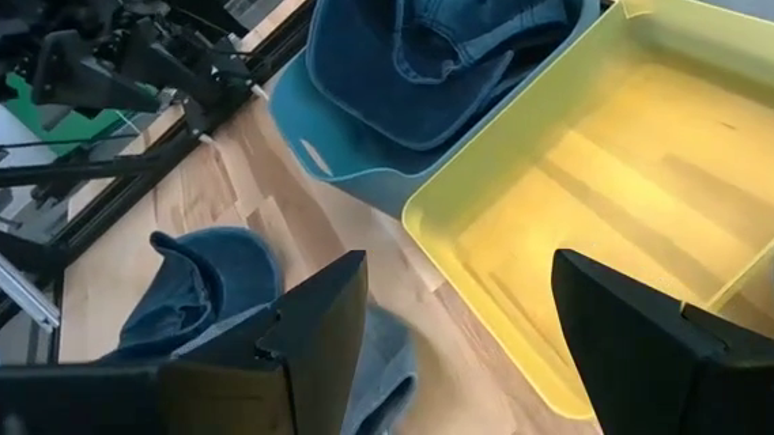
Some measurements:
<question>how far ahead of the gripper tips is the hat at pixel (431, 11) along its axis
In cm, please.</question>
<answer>31.7 cm</answer>
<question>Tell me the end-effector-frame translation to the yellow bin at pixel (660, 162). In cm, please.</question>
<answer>right: 16.2 cm; down: 3.7 cm; forward: 21.3 cm</answer>
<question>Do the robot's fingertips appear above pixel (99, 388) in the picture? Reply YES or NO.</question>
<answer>YES</answer>
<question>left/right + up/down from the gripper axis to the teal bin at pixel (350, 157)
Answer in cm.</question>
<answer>left: 8.6 cm; down: 6.9 cm</answer>
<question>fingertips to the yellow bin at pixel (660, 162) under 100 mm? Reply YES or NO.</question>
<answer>NO</answer>
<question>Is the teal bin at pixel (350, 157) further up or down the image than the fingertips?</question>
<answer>up</answer>
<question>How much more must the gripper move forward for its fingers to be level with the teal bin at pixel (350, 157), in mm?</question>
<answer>335 mm</answer>
